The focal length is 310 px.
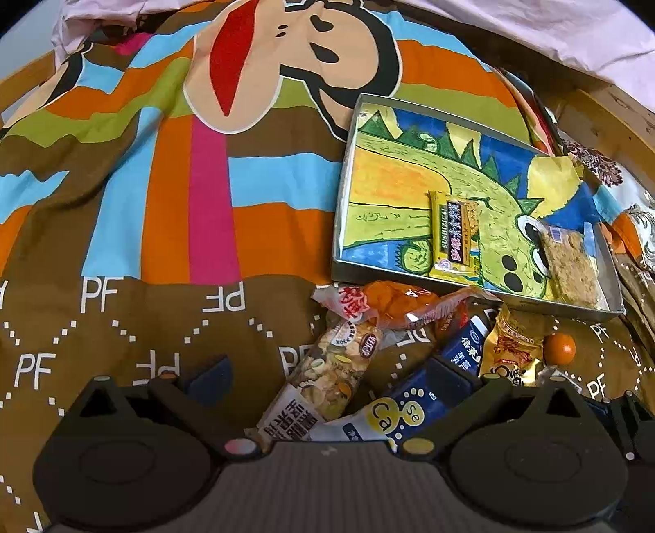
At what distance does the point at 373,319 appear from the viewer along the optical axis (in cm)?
19.6

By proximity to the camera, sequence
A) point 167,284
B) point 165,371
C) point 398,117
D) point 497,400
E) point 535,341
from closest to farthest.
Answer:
point 497,400, point 165,371, point 167,284, point 535,341, point 398,117

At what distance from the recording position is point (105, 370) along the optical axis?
14.5 centimetres

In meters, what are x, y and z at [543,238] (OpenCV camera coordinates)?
(0.249, -0.054, 0.288)

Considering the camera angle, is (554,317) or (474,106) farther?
(474,106)

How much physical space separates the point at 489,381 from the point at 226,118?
0.330 metres

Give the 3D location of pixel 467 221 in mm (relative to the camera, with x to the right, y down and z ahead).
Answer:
(139, -64, 281)

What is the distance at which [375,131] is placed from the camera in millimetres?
345

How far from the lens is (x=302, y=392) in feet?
0.545

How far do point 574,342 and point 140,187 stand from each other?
1.401 ft

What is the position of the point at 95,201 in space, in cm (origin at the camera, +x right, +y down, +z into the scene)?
(-20.1, -7.1, 19.6)

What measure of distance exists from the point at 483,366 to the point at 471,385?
0.134 m

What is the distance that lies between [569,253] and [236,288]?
1.182ft

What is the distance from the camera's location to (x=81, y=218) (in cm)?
18.2

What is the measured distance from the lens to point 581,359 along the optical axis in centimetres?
22.3

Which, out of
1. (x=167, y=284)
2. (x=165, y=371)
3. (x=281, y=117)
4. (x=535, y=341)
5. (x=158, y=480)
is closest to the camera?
(x=158, y=480)

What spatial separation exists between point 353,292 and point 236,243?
10.5 cm

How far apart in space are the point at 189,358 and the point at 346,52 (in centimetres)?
42.2

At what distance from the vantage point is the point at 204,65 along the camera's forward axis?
0.906 feet

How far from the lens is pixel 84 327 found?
0.150 m

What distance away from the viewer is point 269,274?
0.761 ft

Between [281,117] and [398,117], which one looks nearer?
[281,117]

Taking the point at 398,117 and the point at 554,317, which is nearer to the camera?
the point at 554,317
